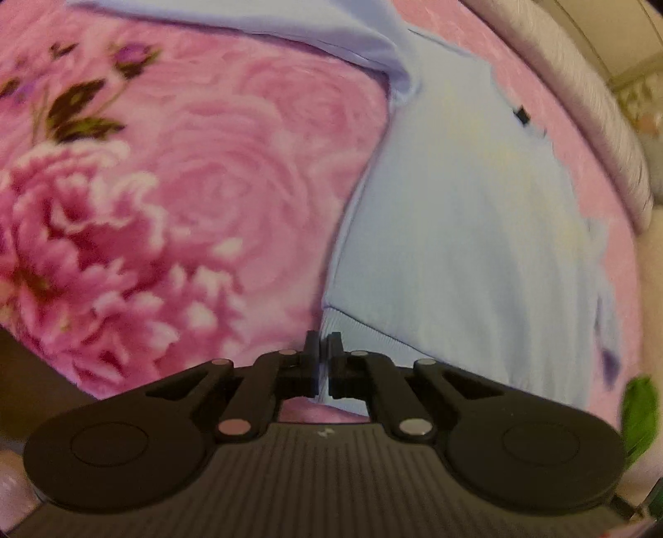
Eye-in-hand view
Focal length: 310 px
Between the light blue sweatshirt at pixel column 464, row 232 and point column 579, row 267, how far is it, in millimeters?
331 mm
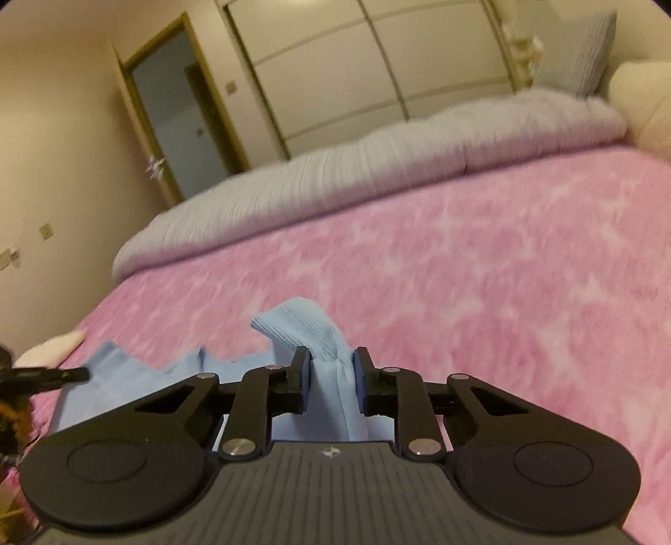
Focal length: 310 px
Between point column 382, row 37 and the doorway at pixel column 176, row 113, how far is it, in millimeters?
2444 mm
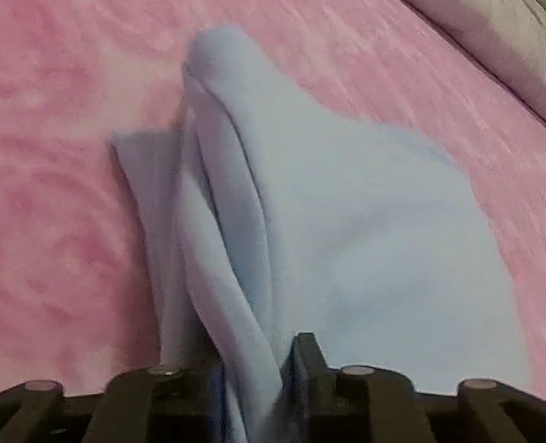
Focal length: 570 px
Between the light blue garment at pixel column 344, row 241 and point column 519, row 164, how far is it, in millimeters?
648 mm
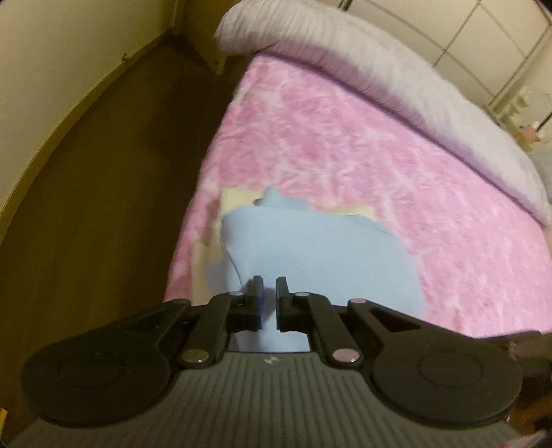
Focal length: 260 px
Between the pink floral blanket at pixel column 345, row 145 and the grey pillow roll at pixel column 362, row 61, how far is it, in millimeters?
299 mm
